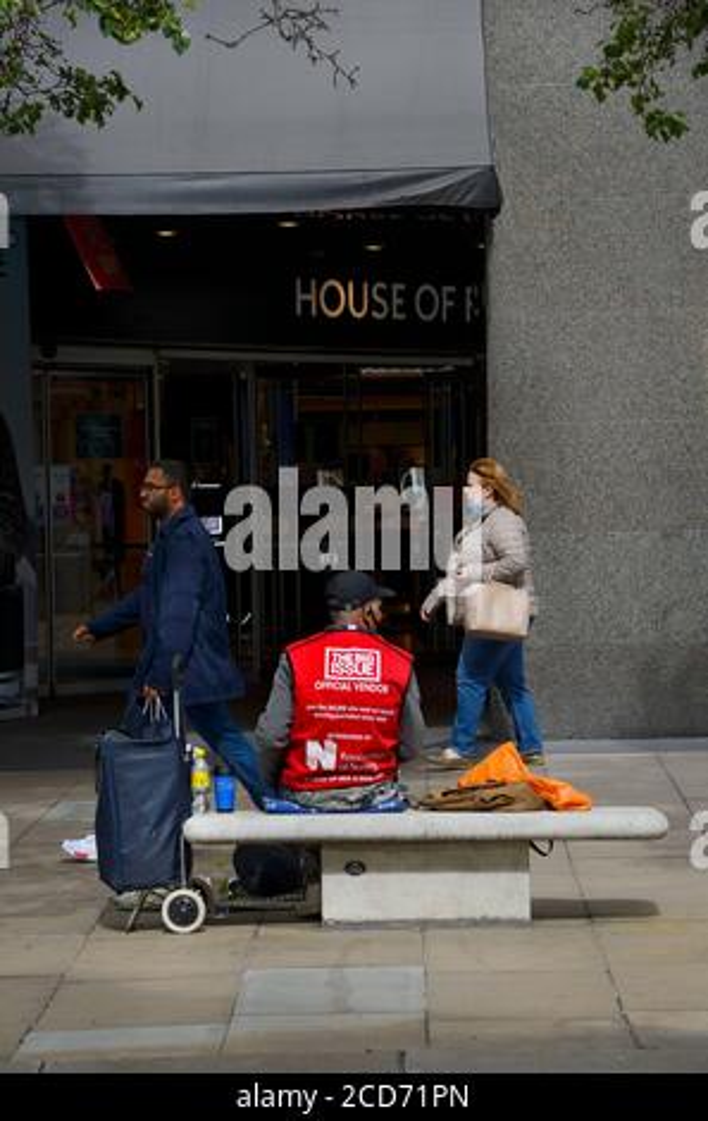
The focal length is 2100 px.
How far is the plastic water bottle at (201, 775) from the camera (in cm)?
972.7
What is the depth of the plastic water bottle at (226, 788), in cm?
960.2
